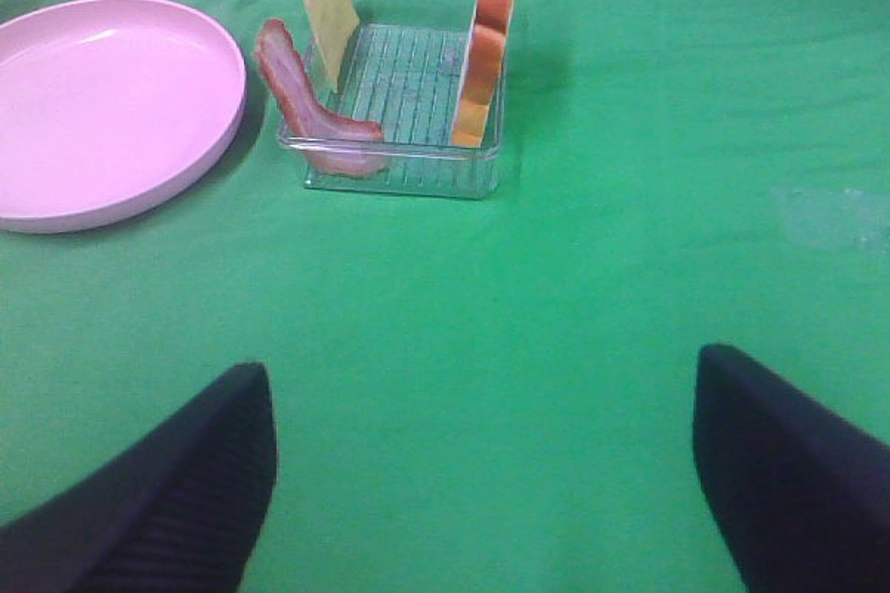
<question>i need the depth for the bacon strip @ 311,120
In cm, please. Tell me briefly.</question>
<answer>Seen from the camera, the bacon strip @ 311,120 lies at a depth of 45.5 centimetres.</answer>
<question>do i go right to grab the bacon strip @ 311,120?</question>
<answer>no</answer>
